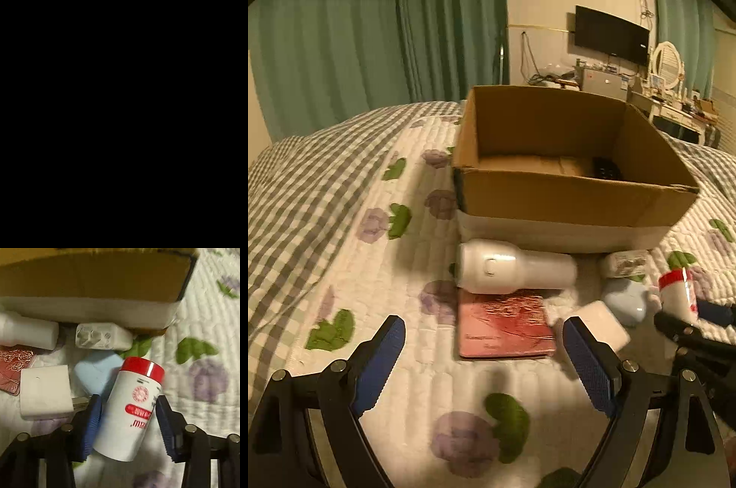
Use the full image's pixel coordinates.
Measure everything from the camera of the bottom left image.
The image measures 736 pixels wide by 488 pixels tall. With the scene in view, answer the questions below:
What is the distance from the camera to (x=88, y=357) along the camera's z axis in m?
0.152

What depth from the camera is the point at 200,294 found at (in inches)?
6.94

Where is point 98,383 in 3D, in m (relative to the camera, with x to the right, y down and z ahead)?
(-0.019, 0.014, 0.138)

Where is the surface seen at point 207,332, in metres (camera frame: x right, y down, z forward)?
(0.098, -0.040, 0.152)

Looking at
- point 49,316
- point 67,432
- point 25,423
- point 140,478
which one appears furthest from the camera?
point 49,316

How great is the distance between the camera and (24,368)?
151 millimetres

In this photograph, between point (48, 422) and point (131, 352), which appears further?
point (131, 352)

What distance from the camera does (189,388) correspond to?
131 mm

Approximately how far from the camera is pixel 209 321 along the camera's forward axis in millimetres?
157

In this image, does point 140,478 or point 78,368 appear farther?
point 78,368

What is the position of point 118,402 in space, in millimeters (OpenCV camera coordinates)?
(-1, 24, 105)

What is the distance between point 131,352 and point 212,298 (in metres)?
0.141

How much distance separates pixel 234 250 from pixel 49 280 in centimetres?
48.4

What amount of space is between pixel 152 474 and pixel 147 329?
0.142m

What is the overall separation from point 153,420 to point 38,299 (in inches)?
6.09

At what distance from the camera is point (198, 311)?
0.165 metres

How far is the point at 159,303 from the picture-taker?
11.5 cm

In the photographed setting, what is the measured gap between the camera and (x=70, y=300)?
0.120 m

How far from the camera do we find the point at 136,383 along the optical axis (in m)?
0.106

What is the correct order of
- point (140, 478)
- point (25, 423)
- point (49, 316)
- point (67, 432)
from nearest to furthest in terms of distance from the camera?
point (67, 432) < point (140, 478) < point (25, 423) < point (49, 316)

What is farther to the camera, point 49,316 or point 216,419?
point 49,316

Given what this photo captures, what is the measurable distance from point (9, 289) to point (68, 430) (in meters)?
0.142

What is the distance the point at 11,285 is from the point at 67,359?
10.2cm
